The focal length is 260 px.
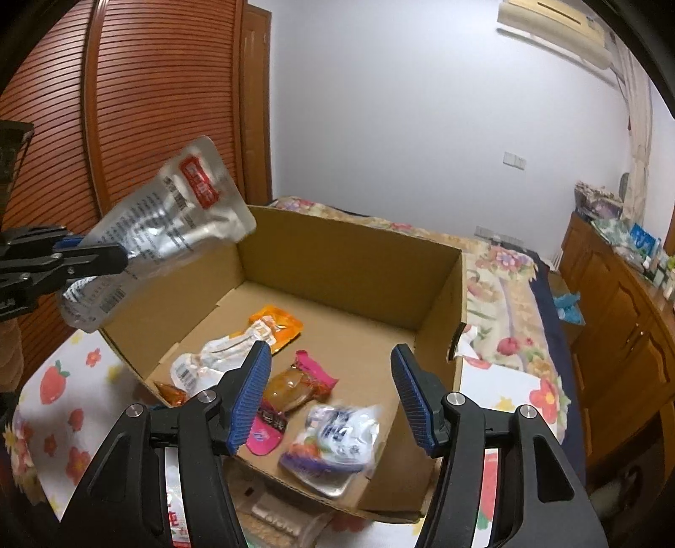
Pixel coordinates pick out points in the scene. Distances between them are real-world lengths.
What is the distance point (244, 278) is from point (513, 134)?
1889 mm

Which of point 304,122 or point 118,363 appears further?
point 304,122

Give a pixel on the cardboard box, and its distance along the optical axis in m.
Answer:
(359, 261), 0.295 m

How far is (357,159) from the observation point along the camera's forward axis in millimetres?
1853

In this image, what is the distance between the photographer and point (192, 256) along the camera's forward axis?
0.505 ft

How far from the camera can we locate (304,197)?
223.6 centimetres

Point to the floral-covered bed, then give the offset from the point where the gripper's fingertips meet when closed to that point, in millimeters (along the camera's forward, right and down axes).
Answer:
(506, 295), offset (697, 668, 24)

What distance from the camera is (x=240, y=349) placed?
27.1 centimetres

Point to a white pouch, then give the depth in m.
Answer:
(207, 362), 0.251 m

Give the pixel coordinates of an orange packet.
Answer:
(276, 326)

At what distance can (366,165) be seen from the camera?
6.067 feet

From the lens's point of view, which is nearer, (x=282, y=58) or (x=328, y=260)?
(x=328, y=260)

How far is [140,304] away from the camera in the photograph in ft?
0.755

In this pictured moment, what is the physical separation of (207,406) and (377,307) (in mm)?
266

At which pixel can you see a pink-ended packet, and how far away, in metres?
[302,381], 0.223 metres

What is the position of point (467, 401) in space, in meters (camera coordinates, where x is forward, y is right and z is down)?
(0.072, 0.046, 0.041)

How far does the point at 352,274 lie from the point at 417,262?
79 millimetres

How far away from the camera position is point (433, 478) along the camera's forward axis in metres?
0.083

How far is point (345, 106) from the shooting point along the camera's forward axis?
5.364 ft

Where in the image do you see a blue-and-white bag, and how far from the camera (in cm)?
[337,439], 15.0 cm

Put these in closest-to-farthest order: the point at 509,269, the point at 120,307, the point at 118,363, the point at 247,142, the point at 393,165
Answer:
the point at 120,307 < the point at 118,363 < the point at 509,269 < the point at 247,142 < the point at 393,165

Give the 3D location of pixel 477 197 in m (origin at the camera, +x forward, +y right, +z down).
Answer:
(1.612, 1.068, -0.601)
